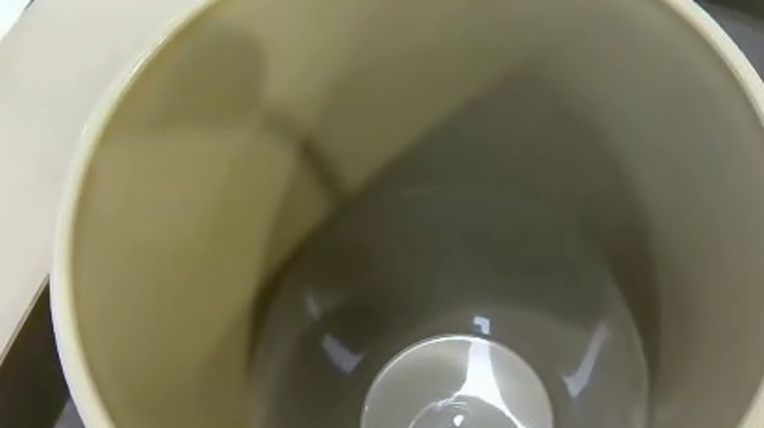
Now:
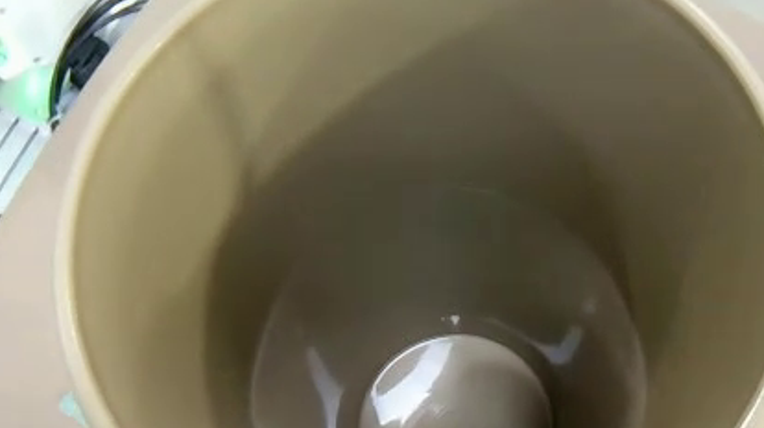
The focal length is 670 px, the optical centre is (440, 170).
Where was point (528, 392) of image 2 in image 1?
moved
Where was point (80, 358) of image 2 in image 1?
on the gripper
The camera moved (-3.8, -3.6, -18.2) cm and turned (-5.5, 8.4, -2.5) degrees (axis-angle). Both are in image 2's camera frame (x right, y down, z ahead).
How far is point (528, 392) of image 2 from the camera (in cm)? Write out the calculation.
In image 1: it moved, so can't triangulate
Depth by eye ≈ 15.5 cm
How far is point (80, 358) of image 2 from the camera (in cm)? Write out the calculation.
In image 1: it moves with the camera, so can't triangulate
Depth by eye ≈ 7.3 cm
